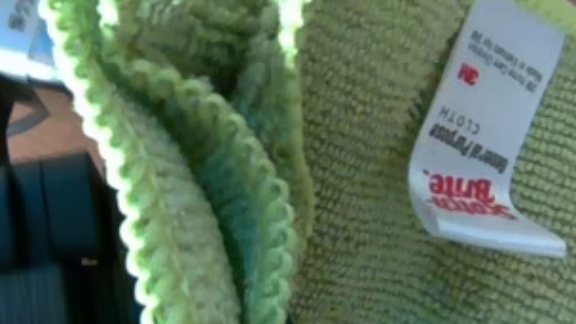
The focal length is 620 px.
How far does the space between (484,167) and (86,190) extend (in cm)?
8.5

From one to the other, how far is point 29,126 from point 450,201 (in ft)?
0.711

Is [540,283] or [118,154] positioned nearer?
[118,154]

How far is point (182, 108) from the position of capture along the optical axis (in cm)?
8.3

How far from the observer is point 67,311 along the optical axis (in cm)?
10.2

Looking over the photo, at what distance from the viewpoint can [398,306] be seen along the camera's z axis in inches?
5.69

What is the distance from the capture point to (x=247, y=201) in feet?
0.273

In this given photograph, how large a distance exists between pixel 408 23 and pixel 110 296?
77 mm

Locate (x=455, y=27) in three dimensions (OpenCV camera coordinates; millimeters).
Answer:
(34, -28, 129)

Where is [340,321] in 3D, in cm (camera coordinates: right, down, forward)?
(1.1, 3.5, 14.0)

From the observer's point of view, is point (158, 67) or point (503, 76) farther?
point (503, 76)

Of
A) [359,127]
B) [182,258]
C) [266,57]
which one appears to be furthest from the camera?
[359,127]

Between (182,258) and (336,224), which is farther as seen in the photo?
(336,224)

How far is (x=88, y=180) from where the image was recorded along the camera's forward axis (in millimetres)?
110

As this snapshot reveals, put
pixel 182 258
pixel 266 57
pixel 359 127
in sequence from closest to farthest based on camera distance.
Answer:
pixel 182 258
pixel 266 57
pixel 359 127

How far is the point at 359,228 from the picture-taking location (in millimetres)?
135

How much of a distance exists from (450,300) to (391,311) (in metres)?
0.013

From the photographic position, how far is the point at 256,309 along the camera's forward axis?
76 millimetres

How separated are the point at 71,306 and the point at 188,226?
0.131 feet

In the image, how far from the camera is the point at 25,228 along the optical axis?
10.6 centimetres

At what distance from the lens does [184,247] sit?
0.074 m

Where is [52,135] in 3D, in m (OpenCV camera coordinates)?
(-0.110, -0.012, 0.278)

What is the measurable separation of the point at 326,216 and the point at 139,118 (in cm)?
5.9
